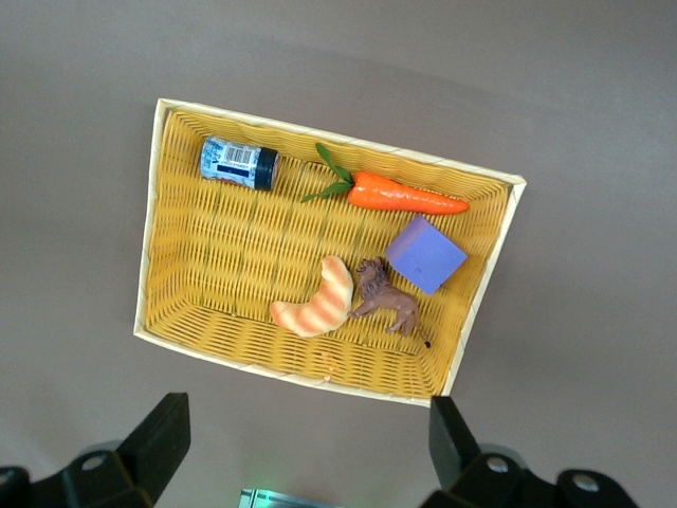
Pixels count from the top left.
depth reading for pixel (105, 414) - 59.8 cm.
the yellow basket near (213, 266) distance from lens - 52.5 cm.
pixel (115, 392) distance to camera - 58.6 cm.
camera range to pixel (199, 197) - 49.9 cm.
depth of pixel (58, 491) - 9.8 cm.
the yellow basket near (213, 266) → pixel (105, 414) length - 29.6 cm.
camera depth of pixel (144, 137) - 48.4 cm.
